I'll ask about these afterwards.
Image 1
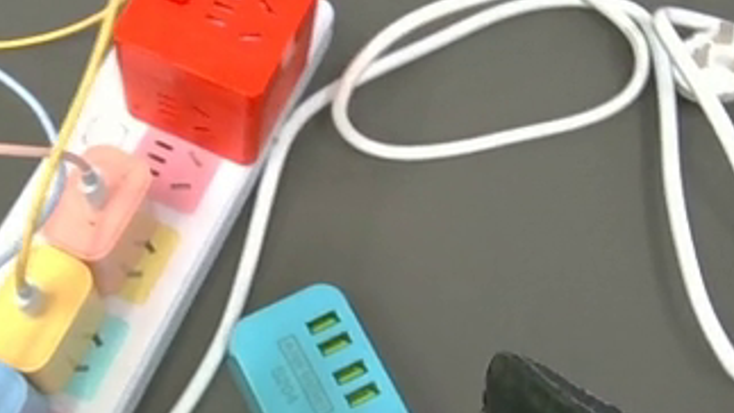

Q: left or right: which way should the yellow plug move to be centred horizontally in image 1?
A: right
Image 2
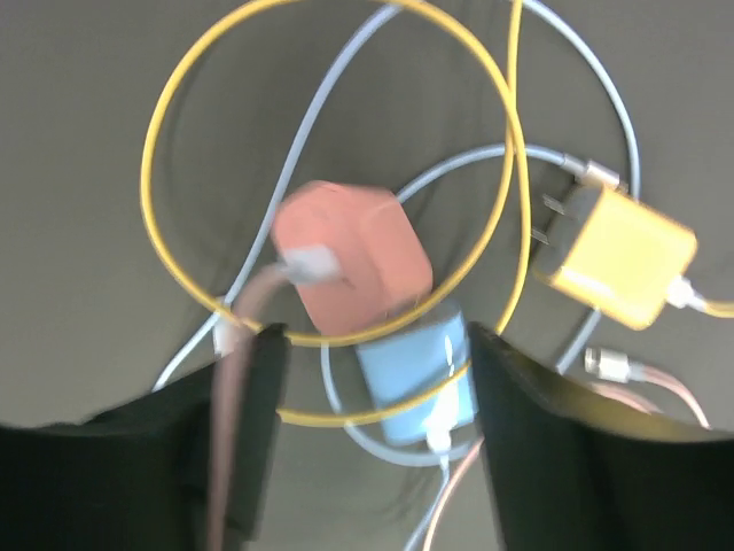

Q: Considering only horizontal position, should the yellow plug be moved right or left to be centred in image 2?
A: left
